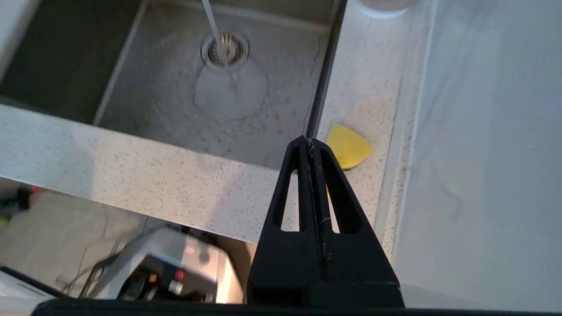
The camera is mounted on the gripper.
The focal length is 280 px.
Which is farther out, point (131, 158) or point (29, 26)?

point (29, 26)

Looking at this photo, is point (70, 141) or point (44, 49) farther from where the picture was taken?

point (44, 49)

What is the depth value of point (345, 101)?

432 millimetres

